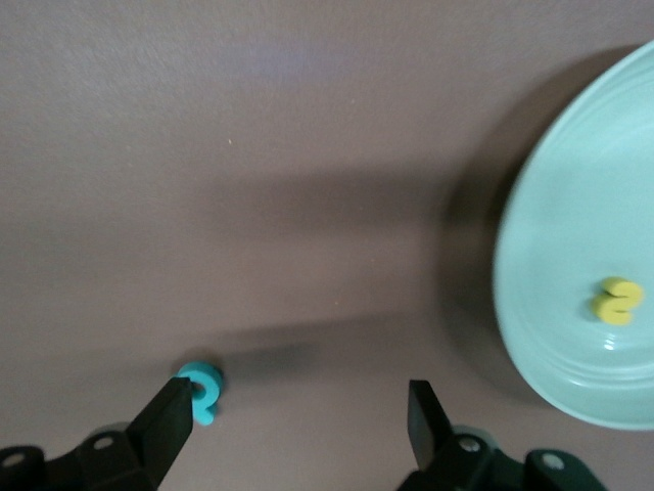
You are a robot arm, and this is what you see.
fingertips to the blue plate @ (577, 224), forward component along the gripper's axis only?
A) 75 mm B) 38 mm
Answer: B) 38 mm
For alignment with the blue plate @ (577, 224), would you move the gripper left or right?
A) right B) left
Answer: A) right
